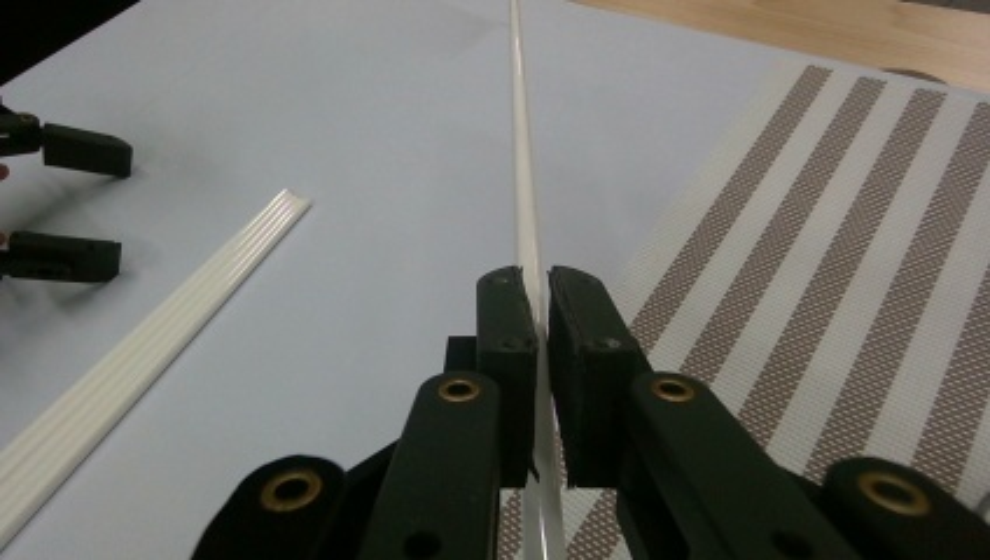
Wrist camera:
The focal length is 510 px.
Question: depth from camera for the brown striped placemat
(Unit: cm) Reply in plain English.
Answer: I'd say 18.5 cm.

